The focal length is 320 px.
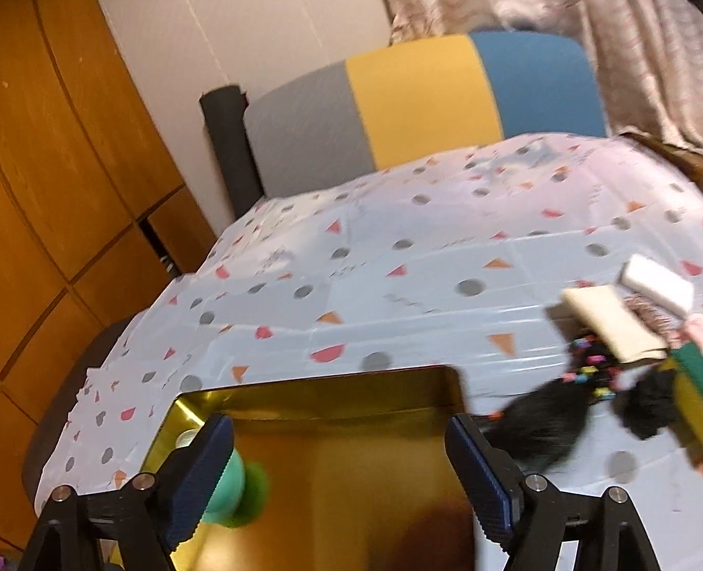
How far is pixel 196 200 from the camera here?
1364mm

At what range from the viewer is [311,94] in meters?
0.837

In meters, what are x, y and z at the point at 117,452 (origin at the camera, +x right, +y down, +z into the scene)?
(-0.324, 0.217, 0.302)

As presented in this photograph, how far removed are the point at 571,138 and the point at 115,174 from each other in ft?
4.667

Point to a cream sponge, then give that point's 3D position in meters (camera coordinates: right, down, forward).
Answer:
(611, 323), at (0.224, 0.022, 0.203)

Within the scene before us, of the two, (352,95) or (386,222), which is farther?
(352,95)

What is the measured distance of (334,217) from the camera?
1.894 feet

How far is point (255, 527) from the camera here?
189mm

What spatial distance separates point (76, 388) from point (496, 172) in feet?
3.516

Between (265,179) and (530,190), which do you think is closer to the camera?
(530,190)

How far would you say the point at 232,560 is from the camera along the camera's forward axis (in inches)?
6.52

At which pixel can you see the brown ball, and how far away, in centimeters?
(423,552), 14.7 centimeters

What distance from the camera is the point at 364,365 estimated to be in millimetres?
296

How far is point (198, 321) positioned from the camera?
19.16 inches

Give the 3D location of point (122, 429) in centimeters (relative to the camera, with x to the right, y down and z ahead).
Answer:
(-33.2, 19.6, 33.4)

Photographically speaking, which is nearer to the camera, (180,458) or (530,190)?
(180,458)

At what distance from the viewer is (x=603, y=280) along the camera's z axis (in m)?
0.286

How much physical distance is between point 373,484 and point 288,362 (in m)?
0.167

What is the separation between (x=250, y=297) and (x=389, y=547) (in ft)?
1.326

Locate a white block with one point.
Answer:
(656, 281)
